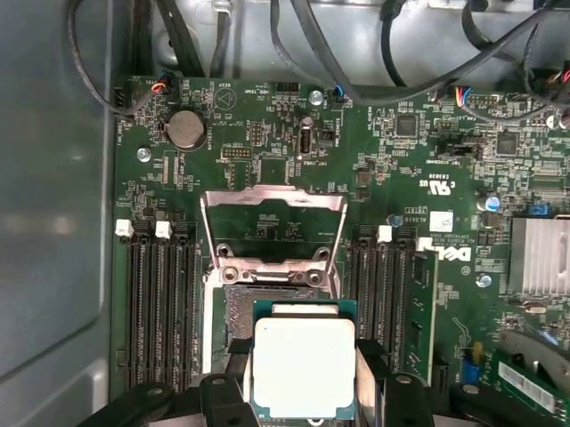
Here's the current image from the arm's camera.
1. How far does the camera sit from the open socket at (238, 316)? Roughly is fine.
Roughly 20 centimetres.
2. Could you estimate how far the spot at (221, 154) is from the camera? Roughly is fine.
Roughly 20 centimetres.
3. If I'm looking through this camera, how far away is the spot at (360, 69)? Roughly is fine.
Roughly 21 centimetres.
